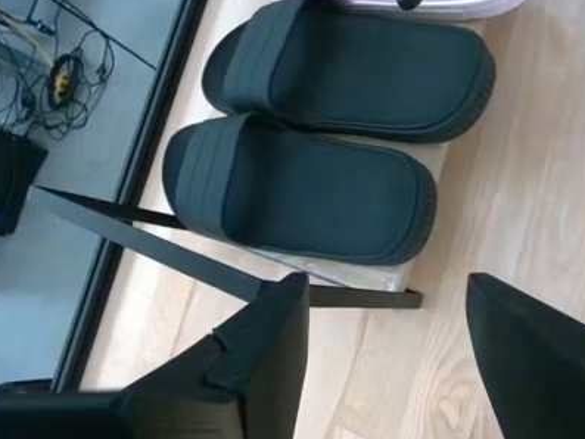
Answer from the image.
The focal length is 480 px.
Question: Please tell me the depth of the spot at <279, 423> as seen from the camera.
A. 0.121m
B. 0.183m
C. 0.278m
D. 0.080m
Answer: D

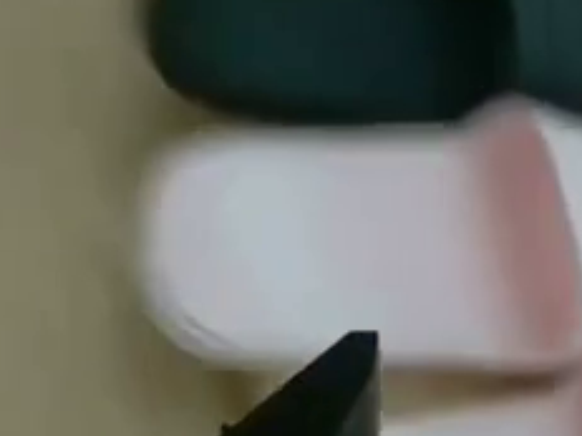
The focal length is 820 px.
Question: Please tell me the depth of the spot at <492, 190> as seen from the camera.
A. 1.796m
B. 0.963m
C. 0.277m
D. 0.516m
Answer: C

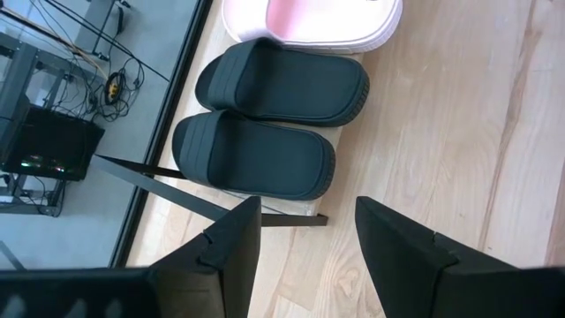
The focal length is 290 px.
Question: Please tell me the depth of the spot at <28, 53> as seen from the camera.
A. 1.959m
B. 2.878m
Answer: A

